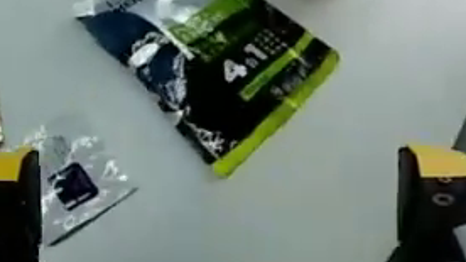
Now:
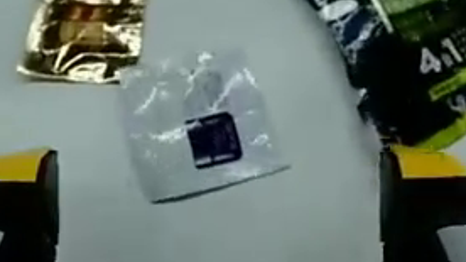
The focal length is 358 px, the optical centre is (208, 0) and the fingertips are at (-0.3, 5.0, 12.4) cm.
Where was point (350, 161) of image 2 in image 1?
[187, 171]
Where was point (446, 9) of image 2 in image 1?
[243, 20]
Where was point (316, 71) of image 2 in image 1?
[136, 109]
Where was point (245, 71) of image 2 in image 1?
[84, 127]
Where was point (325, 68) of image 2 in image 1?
[142, 104]
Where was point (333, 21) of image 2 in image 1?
[141, 65]
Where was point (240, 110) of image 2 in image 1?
[85, 158]
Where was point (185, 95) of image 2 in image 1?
[41, 159]
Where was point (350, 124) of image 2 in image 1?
[175, 141]
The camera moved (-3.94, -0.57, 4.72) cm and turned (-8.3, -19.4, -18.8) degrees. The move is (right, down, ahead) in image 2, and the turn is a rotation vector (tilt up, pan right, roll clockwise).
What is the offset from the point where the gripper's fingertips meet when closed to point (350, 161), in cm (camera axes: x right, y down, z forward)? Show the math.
Match in image 1: (187, 171)
Lens distortion: too large to triangulate
Estimated depth ~ 14.1 cm
Right of the camera ~ 6.4 cm
Down from the camera ~ 7.3 cm
From the fingertips = (right, down, depth) - fingertips = (6.4, 7.3, 14.1) - (-0.3, 5.0, 12.4) = (6.7, 2.3, 1.7) cm
Is that point where the fingertips would close? no
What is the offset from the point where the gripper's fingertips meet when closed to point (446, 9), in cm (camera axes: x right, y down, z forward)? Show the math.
Match in image 1: (243, 20)
Lens distortion: too large to triangulate
Estimated depth ~ 18.5 cm
Right of the camera ~ 14.7 cm
Down from the camera ~ 0.5 cm
From the fingertips = (right, down, depth) - fingertips = (14.7, 0.5, 18.5) - (-0.3, 5.0, 12.4) = (15.0, -4.5, 6.1) cm
Is that point where the fingertips would close? no
